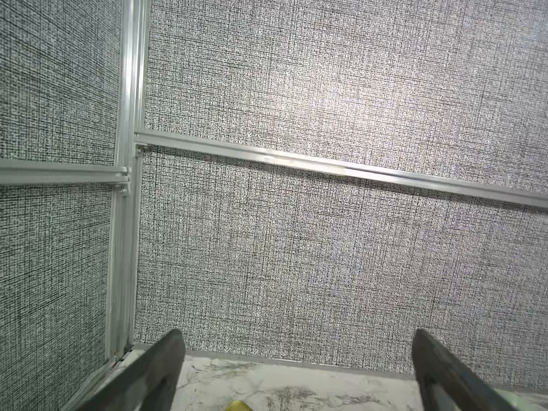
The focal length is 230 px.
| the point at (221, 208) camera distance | 563 millimetres. |
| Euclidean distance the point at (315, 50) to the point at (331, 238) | 406 millimetres. |
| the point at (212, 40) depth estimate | 516 millimetres. |
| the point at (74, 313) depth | 474 millimetres. |
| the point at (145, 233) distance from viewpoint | 572 millimetres. |
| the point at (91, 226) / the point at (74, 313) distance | 159 millimetres. |
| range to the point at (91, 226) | 496 millimetres. |
